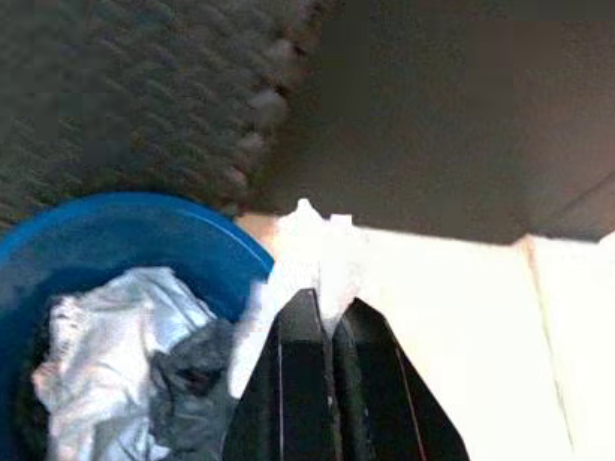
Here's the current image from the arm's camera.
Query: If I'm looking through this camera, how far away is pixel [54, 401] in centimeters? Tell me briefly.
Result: 56.0 centimeters from the camera.
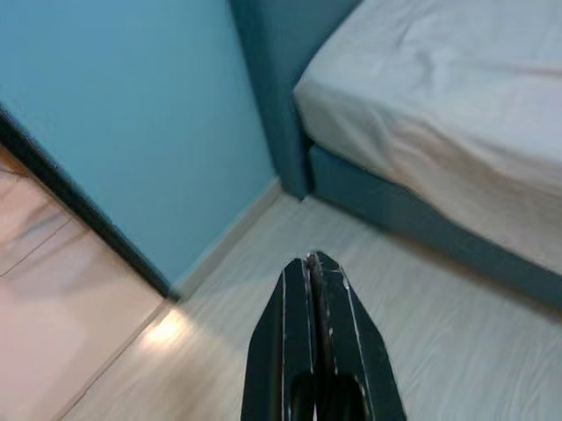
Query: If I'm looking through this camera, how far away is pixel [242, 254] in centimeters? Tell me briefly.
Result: 98.1 centimeters from the camera.
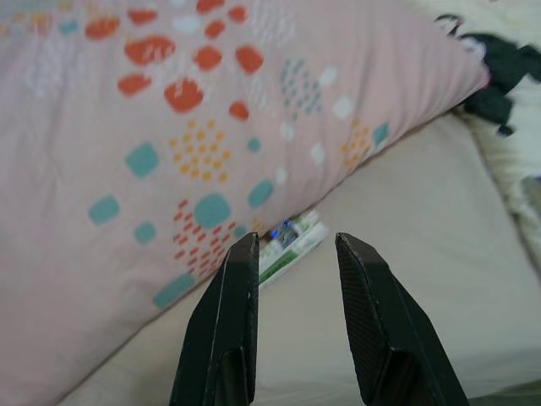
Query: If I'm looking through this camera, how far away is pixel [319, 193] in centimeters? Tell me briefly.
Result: 36.0 centimeters from the camera.
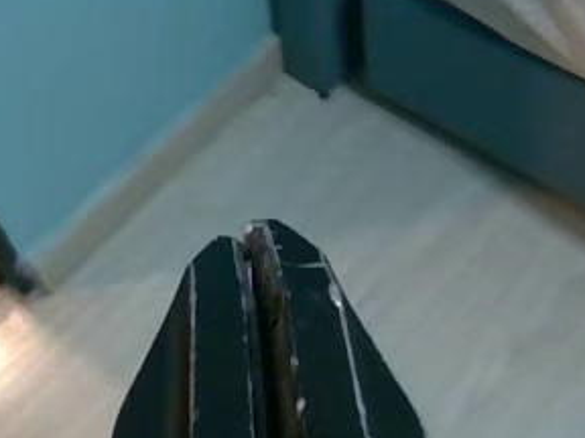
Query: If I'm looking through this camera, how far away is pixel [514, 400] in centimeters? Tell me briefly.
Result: 86.5 centimeters from the camera.
